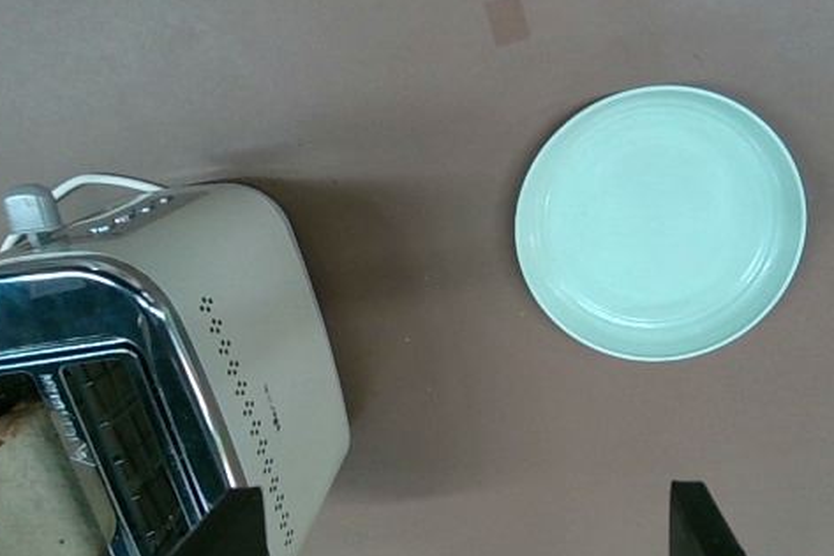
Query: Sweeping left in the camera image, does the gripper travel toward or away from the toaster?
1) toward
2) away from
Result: 1) toward
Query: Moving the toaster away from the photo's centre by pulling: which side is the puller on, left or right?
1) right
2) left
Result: 2) left
